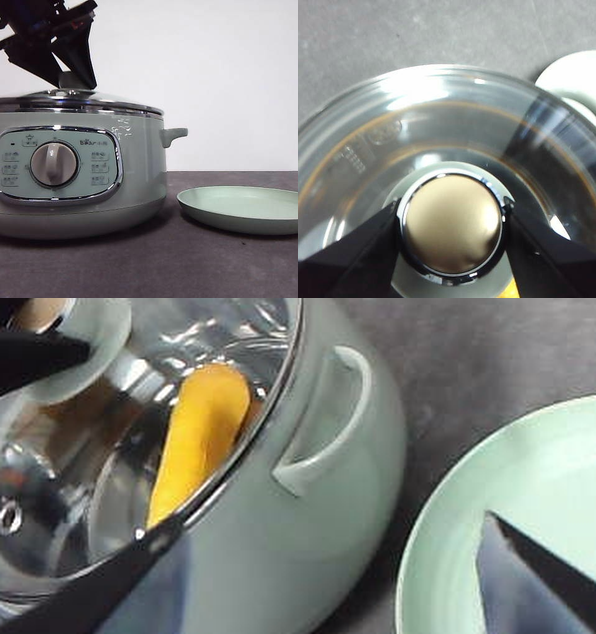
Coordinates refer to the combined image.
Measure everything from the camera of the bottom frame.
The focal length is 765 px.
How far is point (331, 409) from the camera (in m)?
0.369
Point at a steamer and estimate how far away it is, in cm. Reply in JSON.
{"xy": [324, 491], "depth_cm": 36.6}
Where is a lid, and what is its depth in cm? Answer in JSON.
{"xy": [186, 303], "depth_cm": 50.8}
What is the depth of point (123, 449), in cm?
52.9
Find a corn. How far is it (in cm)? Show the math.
Pixel: (201, 433)
Edge pixels: (148, 504), (238, 371)
Apparent size = sqrt((238 - 148)^2 + (504 - 371)^2) = 161 px
Physical size: about 10.0 cm
Depth = focal length * physical size / apparent size = 765 * 10.0 / 161 = 47.5 cm
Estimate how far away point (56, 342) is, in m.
0.374
